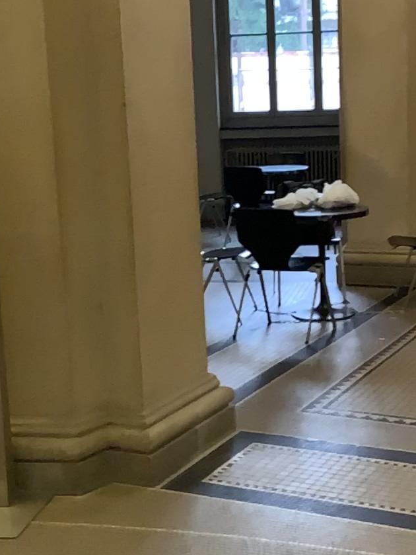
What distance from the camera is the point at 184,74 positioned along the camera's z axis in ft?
14.6

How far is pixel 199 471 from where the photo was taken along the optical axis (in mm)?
4305

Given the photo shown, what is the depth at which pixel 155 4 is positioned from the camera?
4212 millimetres

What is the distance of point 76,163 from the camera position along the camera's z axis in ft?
13.5

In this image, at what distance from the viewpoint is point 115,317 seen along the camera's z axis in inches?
166

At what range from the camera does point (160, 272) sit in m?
4.35

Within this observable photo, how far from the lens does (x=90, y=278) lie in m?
4.17

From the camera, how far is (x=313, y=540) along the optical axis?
361 cm

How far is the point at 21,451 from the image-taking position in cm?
421
